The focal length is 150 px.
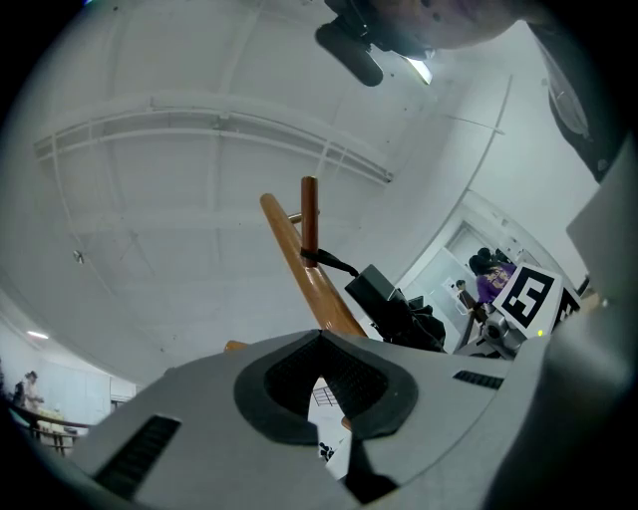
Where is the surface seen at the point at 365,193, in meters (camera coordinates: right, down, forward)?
(0.893, -1.216, 2.710)

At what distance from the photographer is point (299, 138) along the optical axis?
154.5cm

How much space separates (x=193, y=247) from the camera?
2.018m

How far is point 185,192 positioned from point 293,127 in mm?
1579

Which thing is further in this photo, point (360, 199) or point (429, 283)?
point (429, 283)

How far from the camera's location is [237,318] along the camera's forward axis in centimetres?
349.4

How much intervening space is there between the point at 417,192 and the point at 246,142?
2.722m

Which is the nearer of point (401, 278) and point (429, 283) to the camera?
point (401, 278)

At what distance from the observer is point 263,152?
160.7cm

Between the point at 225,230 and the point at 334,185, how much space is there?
1877mm

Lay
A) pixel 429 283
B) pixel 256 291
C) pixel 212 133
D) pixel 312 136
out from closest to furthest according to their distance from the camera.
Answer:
pixel 212 133, pixel 312 136, pixel 256 291, pixel 429 283

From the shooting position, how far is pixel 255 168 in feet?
5.610

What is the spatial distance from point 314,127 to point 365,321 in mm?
4218

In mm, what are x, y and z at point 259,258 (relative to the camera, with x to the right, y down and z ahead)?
(-1127, 36, 2751)

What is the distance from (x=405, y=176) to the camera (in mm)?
2393

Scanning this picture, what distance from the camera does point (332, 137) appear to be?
1.662m

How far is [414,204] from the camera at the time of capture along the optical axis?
232.7cm
